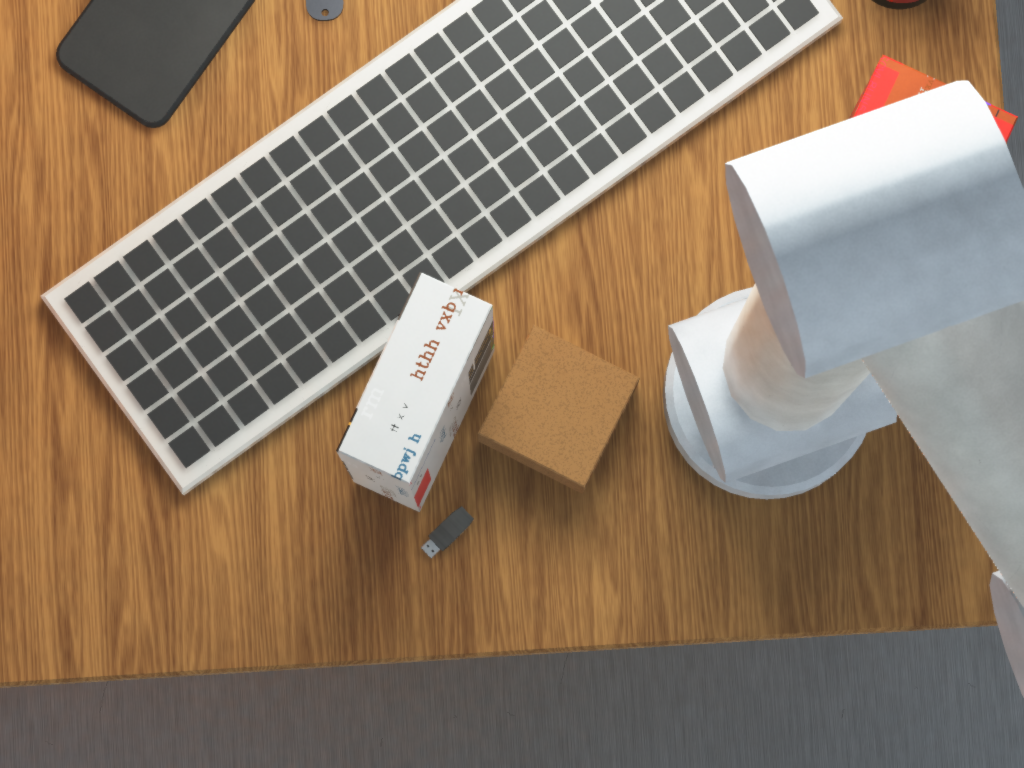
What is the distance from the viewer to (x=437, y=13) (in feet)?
5.695

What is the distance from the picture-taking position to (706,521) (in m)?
1.717

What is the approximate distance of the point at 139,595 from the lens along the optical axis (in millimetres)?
1712

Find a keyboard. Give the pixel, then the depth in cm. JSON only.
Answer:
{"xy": [397, 201], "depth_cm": 171.9}

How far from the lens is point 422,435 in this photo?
1543 mm

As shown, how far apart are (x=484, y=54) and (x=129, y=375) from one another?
254 millimetres

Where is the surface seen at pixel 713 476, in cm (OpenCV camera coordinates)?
(10.5, 4.8, 168.8)

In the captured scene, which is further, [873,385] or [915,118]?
[873,385]

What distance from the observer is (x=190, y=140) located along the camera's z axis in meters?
1.740

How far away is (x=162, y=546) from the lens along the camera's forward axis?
1715mm

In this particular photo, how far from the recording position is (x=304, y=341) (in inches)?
67.47

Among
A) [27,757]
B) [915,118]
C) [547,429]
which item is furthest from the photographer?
[27,757]

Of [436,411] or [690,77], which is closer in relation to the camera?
[436,411]

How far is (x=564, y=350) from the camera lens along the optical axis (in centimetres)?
168.4

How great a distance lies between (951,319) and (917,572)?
560 mm

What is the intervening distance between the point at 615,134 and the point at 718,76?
0.208 ft

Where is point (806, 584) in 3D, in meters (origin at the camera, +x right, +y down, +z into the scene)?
(0.156, 0.106, 1.713)

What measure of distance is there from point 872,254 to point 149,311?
655mm
